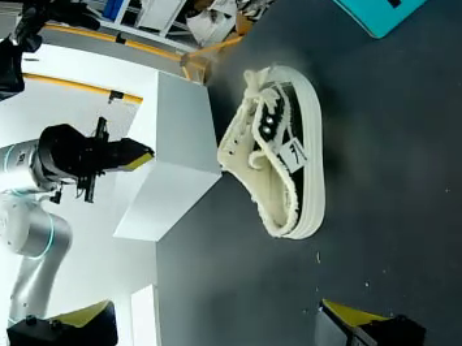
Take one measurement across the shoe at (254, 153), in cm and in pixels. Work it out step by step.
Physical size ≈ 13.7 cm
Opposite edges: (217, 155), (321, 151)
Apparent size = √((321 - 217)² + (155 - 151)²) = 104 px
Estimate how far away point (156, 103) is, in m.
0.547
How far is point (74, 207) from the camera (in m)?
1.540
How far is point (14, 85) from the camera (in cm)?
102.2
